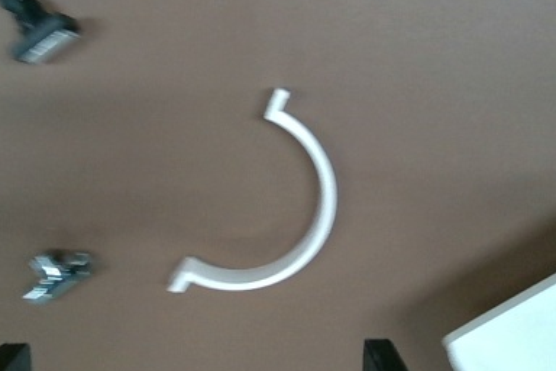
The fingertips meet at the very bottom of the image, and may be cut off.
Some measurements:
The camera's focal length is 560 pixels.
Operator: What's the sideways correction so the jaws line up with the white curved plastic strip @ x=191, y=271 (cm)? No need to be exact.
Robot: Estimate: 3 cm left.
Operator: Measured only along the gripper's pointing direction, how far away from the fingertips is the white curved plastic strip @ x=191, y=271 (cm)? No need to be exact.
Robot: The white curved plastic strip @ x=191, y=271: 31 cm.
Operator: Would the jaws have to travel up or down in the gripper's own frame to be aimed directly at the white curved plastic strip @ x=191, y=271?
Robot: It's down.
